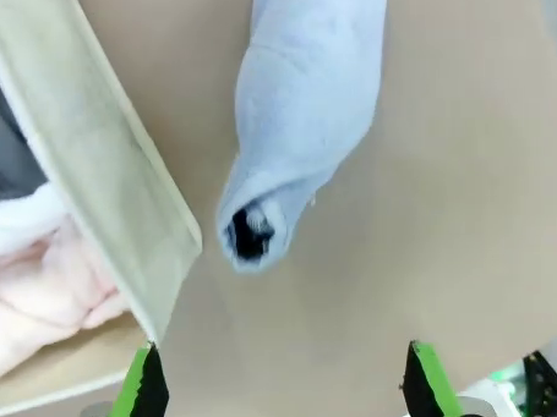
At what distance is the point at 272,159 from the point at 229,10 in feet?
0.633

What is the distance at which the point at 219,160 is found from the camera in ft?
1.142

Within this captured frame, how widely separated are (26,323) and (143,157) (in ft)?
0.502

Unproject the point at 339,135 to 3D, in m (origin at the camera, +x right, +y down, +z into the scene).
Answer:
(0.031, -0.037, 0.219)

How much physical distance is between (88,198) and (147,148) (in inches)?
4.67

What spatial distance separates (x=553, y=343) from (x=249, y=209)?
1.926 meters

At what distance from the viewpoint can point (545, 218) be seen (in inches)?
14.99

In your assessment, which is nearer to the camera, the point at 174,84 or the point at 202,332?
the point at 174,84

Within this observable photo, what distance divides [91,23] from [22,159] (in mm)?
152

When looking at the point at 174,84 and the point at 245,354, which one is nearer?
the point at 174,84

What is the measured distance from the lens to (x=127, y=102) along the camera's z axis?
322mm

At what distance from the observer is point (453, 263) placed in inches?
15.33

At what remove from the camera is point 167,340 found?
15.81 inches

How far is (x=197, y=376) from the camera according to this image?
0.418 meters

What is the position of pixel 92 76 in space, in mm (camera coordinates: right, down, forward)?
(-129, -92, 279)

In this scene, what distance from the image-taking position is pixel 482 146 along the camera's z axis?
0.354 metres

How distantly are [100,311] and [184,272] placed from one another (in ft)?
0.227

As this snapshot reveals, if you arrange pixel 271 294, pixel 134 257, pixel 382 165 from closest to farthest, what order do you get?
pixel 134 257 < pixel 382 165 < pixel 271 294

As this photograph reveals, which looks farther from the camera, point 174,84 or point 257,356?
point 257,356

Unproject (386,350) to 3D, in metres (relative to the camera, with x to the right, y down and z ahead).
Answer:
(0.107, 0.141, 0.417)

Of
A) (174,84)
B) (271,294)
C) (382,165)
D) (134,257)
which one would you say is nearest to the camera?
(134,257)

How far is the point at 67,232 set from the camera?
0.937 feet

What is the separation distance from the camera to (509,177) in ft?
1.198
